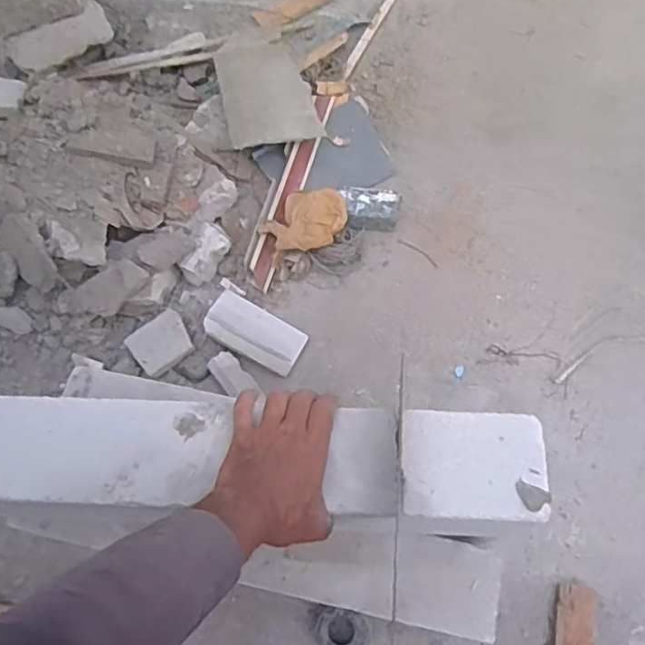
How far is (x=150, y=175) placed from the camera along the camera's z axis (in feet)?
3.997

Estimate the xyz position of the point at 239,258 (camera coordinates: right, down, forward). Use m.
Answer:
(-0.176, -0.139, 1.292)

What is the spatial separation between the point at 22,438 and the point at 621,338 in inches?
41.92

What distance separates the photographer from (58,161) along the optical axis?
3.842 feet

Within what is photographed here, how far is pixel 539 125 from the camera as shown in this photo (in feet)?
4.581

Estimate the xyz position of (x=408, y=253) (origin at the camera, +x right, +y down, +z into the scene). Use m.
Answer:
(0.188, -0.150, 1.297)

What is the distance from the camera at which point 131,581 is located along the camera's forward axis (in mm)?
356

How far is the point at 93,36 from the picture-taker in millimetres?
1290

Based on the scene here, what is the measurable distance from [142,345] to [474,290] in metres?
0.696

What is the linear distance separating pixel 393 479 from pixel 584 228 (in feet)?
3.065

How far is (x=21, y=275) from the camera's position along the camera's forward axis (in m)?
1.237

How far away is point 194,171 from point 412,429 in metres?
0.883

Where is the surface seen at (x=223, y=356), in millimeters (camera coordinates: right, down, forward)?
(-196, 68, 1221)

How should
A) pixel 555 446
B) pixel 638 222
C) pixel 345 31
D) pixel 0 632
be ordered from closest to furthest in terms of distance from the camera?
pixel 0 632
pixel 555 446
pixel 638 222
pixel 345 31

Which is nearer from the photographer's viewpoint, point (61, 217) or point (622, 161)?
point (61, 217)

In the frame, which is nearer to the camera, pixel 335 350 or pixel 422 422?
pixel 422 422

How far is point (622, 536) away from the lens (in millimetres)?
1071

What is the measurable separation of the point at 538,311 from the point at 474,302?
131 mm

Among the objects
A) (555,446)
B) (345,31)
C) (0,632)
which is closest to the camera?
(0,632)

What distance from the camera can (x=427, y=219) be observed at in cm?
132.3

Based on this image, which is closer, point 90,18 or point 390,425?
point 390,425

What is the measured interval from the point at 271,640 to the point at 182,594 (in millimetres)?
793

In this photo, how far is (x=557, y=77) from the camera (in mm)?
1433
